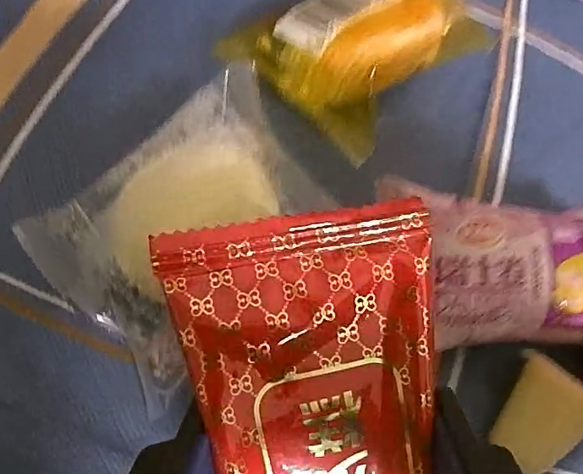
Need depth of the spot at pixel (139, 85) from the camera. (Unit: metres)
0.216
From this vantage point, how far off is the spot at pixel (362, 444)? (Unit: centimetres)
10.2
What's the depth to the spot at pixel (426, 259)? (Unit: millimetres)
105
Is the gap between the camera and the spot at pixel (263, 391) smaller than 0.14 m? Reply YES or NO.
YES
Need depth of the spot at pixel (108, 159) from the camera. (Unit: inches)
7.9
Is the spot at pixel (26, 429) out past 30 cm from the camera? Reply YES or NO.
NO
